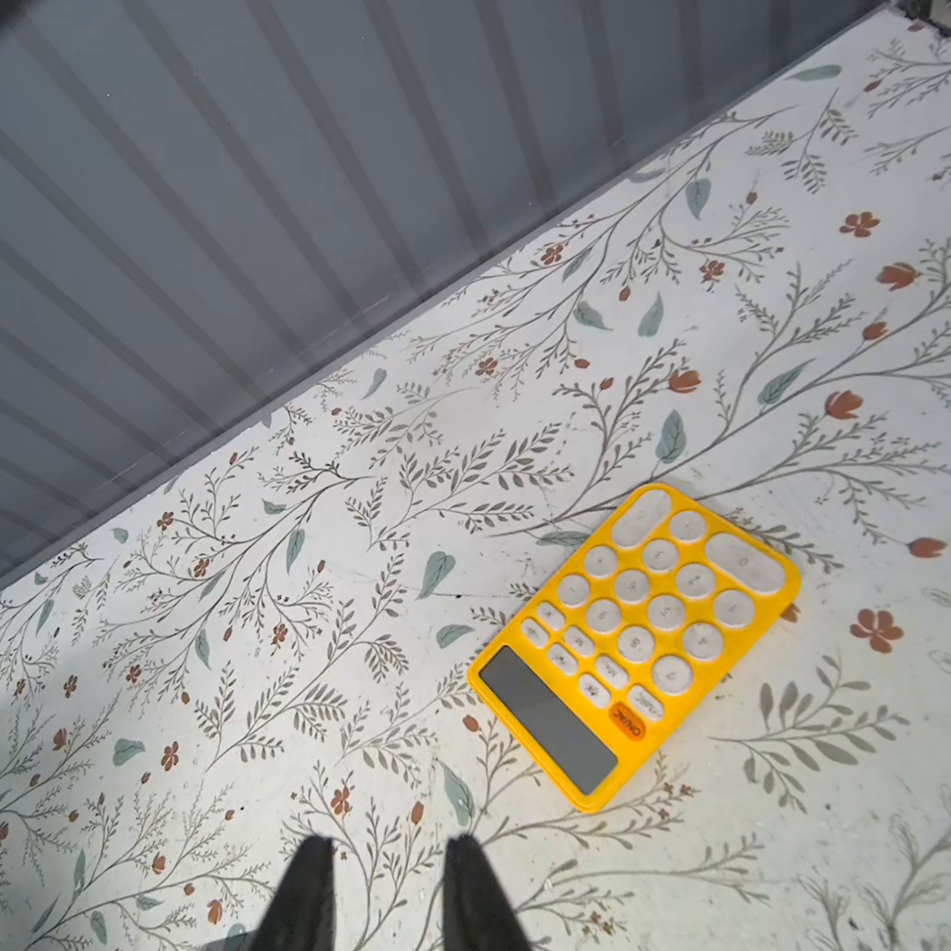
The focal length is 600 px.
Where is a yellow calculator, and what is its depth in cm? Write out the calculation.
Location: (666, 594)
Edge pixels: (526, 746), (732, 524)
Size in pixels = sqrt((732 - 526)**2 + (746 - 524)**2) = 303 px
Actual size ~ 13.8 cm
Depth = focal length * actual size / size in pixels = 600 * 13.8 / 303 = 27.3 cm
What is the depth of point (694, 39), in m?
0.40
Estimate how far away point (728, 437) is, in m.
0.31
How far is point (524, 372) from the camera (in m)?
0.40
